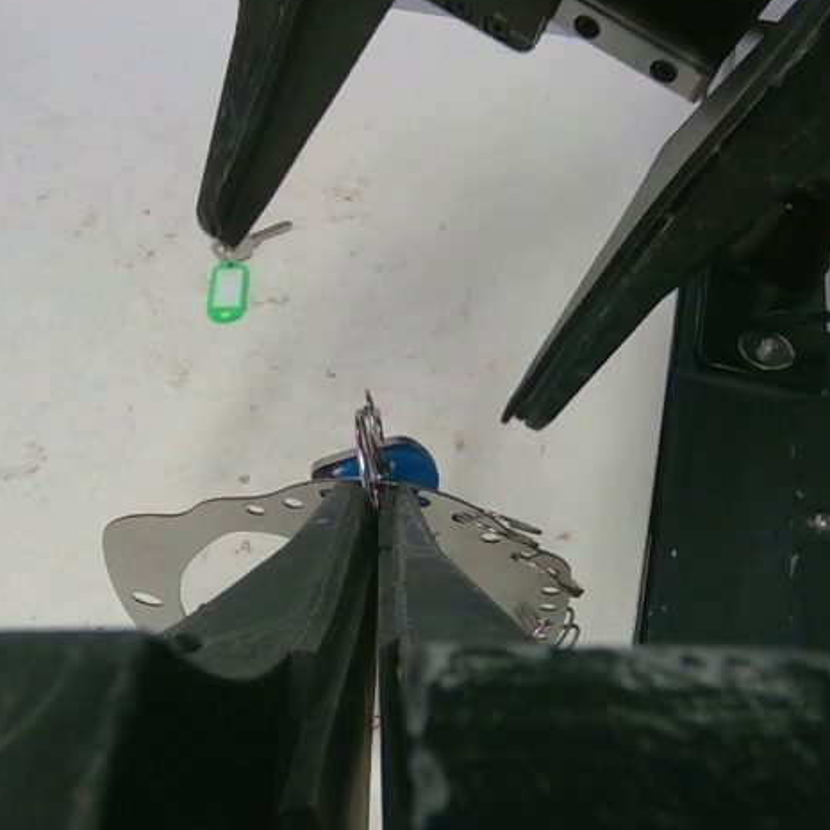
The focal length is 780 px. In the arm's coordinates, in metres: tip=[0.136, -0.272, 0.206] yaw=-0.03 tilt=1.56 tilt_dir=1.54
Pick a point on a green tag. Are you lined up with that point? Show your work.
Green tag: pixel (231, 272)
Spot straight below the gripper: (376, 767)
Error right in the image ≈ -0.096 m
Error up in the image ≈ 0.277 m
Image right, in the arm's axes = (cos(yaw), sin(yaw)) = (cos(-0.03), sin(-0.03)) = (1.000, -0.030)
Image up, in the arm's axes = (-sin(yaw), cos(yaw)) = (0.030, 1.000)
Move = error right * image right + error up * image up = -0.096 * (1.000, -0.030) + 0.277 * (0.030, 1.000) = (-0.088, 0.280) m
Target = tip + move = (0.136, -0.272) + (-0.088, 0.280) = (0.048, 0.008) m
Distance to move = sqrt((-0.088)^2 + 0.280^2) = 0.294 m
Lined up (within 0.02 m)? 0.294 >= 0.02, so no
